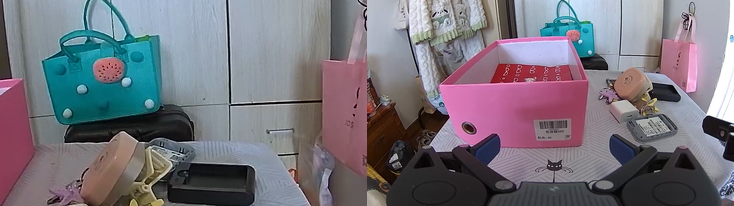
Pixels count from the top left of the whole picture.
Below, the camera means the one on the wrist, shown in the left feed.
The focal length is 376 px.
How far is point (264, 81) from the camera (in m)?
1.187
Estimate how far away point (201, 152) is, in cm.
49.6
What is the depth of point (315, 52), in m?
1.143
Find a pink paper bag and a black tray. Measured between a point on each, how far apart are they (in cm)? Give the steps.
Pink paper bag: at (362, 119), depth ≈ 77.9 cm
Black tray: at (214, 185), depth ≈ 41.0 cm
Difference in the image plane ≈ 42.0 cm
Depth difference = 77.9 - 41.0 = 36.9 cm
Distance = sqrt(difference in the image plane^2 + depth difference^2) = sqrt(42.0^2 + 36.9^2) = 55.9 cm
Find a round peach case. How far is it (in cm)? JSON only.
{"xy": [110, 174], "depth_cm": 36.5}
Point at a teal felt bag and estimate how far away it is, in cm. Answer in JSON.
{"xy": [103, 81], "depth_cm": 99.1}
